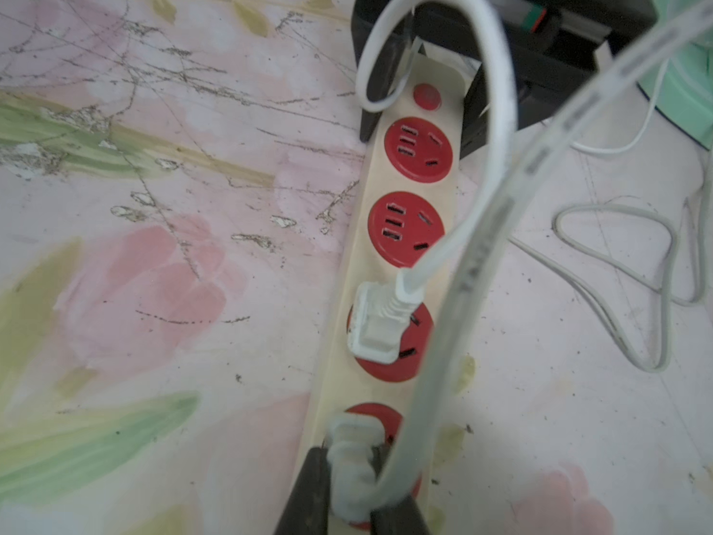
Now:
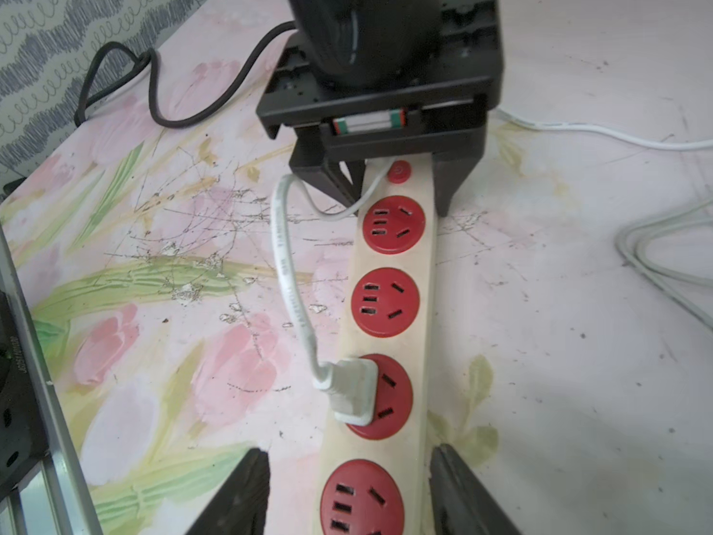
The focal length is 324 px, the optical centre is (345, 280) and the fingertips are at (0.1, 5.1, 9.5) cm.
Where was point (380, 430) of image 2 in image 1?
[400, 372]
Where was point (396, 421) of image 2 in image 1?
[416, 362]
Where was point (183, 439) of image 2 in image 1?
[44, 399]
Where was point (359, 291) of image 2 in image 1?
[380, 210]
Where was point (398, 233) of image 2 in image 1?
[426, 161]
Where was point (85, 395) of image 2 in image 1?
out of view
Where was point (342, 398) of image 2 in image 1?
[397, 323]
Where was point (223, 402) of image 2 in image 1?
[130, 338]
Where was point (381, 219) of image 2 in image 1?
[408, 138]
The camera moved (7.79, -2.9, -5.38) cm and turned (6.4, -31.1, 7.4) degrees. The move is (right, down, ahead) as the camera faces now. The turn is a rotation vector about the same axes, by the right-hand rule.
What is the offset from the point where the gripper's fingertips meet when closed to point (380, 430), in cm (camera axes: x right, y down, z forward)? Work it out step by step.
Match in image 1: (400, 372)
Lens distortion: small
Corrected for the turn = (400, 372) rotated by (-6.4, 31.1, -7.4) degrees = (654, 426)
Shift in x = 654 - 380 = 274 px
Pixels from centre = 654 - 345 = 309 px
Depth = (focal length * move right - pixels from centre * move ahead) / shift = (324 * 7.79 - 309 * (-5.38)) / 274 = (2523.96 - (-1662.42)) / 274 = 4186.38 / 274 = 15.3 cm
Right of the camera: about 1.7 cm
Down from the camera: about 6.6 cm
Offset = (right, down, depth) - fingertips = (1.7, 6.6, 15.3) - (0.1, 5.1, 9.5) = (1.6, 1.5, 5.8) cm
If I closed now, would that point be between the fingertips? no
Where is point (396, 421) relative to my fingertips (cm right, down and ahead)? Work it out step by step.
Match in image 1: (416, 362)
Lens distortion: small
Corrected for the turn = (416, 362) rotated by (-6.4, 31.1, -7.4) degrees = (681, 412)
Shift in x = 681 - 396 = 285 px
Pixels from centre = 681 - 345 = 336 px
Depth = (focal length * move right - pixels from centre * move ahead) / shift = (324 * 7.79 - 336 * (-5.38)) / 285 = (2523.96 - (-1807.68)) / 285 = 4331.64 / 285 = 15.2 cm
Right of the camera: about 2.4 cm
Down from the camera: about 6.2 cm
Offset = (right, down, depth) - fingertips = (2.4, 6.2, 15.2) - (0.1, 5.1, 9.5) = (2.3, 1.1, 5.7) cm
If I closed now, would that point be between the fingertips? no
